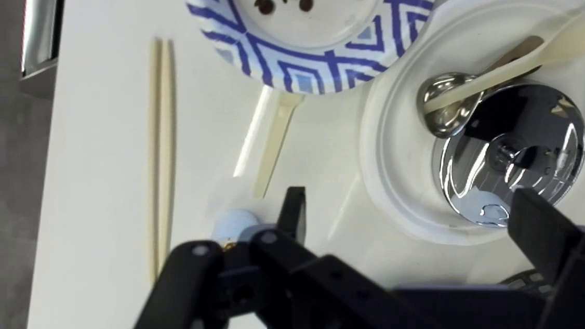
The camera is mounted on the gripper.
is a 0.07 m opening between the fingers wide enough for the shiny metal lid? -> No
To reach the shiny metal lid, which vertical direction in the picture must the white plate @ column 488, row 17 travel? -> Down
